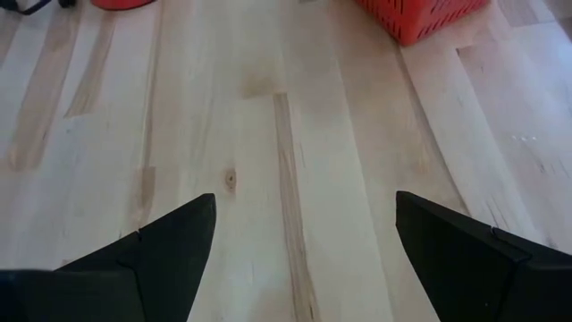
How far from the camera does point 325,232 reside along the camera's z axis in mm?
184

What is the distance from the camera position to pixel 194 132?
23.3cm

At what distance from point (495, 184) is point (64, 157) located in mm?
325

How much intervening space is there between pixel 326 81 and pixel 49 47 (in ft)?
1.00

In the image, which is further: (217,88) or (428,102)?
(217,88)

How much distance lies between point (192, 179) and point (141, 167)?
47mm

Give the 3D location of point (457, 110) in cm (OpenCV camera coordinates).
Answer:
(12.0, -3.3, 20.1)

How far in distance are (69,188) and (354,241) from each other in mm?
225

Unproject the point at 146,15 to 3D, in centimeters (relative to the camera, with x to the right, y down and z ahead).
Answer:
(-14.5, -15.1, 30.5)

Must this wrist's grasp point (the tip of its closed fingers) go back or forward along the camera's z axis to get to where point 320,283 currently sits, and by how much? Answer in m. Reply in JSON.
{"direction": "forward", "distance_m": 0.064}

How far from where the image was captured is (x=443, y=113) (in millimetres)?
202

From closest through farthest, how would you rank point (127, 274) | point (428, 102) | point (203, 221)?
point (127, 274)
point (203, 221)
point (428, 102)

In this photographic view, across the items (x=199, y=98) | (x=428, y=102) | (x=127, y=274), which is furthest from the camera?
(x=199, y=98)

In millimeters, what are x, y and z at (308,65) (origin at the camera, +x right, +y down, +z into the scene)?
(20, -76, 240)

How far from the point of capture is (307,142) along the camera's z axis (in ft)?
0.69

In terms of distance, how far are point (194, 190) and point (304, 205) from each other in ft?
0.27

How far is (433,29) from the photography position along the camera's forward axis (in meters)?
0.23

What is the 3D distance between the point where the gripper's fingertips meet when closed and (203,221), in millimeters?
40

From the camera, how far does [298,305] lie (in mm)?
170

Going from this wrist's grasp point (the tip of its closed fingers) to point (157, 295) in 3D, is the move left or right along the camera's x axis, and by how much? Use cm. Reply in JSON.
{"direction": "left", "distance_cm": 4.0}

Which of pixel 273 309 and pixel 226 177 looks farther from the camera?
pixel 226 177

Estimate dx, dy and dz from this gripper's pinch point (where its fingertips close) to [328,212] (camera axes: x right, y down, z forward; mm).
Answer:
(18, 16, 80)

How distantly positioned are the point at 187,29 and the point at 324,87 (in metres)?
0.15

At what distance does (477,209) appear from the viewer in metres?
0.17

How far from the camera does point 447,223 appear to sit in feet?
0.25

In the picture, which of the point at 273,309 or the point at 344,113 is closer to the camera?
the point at 273,309

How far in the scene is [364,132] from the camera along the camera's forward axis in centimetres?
20.7
